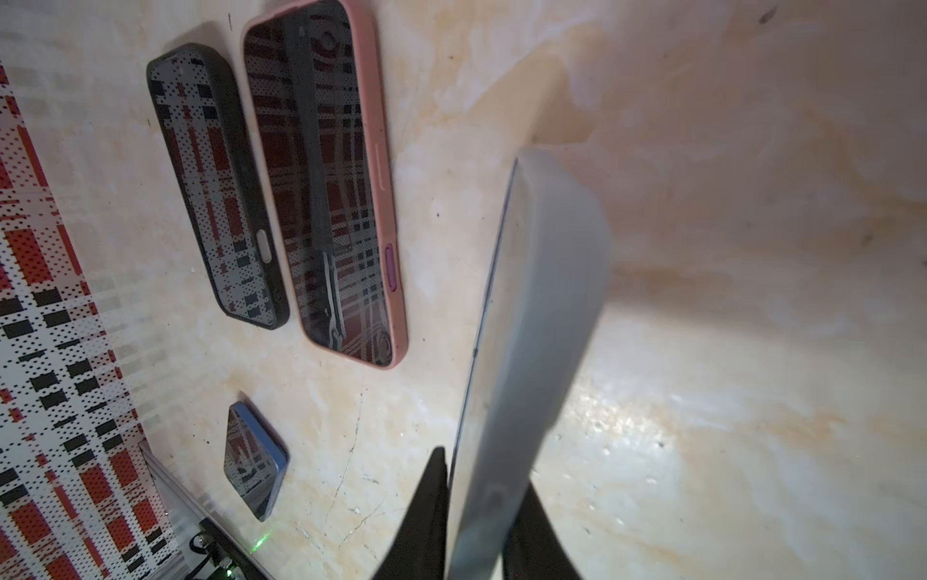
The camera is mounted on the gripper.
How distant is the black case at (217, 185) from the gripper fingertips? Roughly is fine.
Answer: 20 cm
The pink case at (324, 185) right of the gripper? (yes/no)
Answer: no
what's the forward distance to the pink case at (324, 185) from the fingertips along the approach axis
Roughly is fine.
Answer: 9 cm
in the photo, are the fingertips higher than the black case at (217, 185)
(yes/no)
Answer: no
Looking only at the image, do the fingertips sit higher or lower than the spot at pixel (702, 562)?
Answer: higher
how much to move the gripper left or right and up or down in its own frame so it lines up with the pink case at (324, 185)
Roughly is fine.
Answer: left 6 cm and up 6 cm
